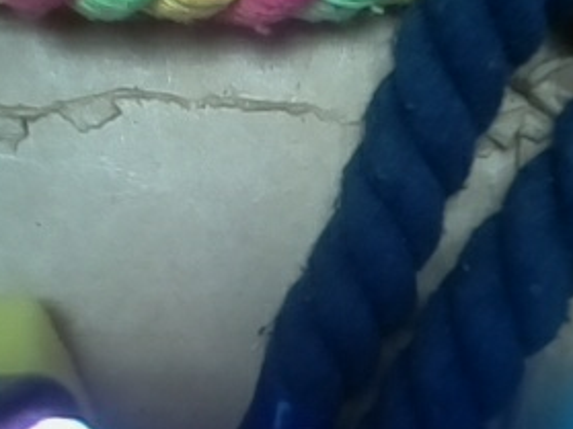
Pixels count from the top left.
Q1. 7 centimetres — is pixel (148, 349) closer than that to the camera?
A. No B. Yes
A1. A

Q2. Now find how far pixel (539, 126) is from pixel (364, 136).
A. 3 centimetres B. 1 centimetre
A2. A

Q3. Q: distance between pixel (148, 349) and pixel (434, 362)?
A. 9 centimetres B. 4 centimetres C. 2 centimetres
A3. B

Q4. Taking 24 centimetres as the threshold, is pixel (569, 105) beyond it from the camera?
A. Yes B. No
A4. B

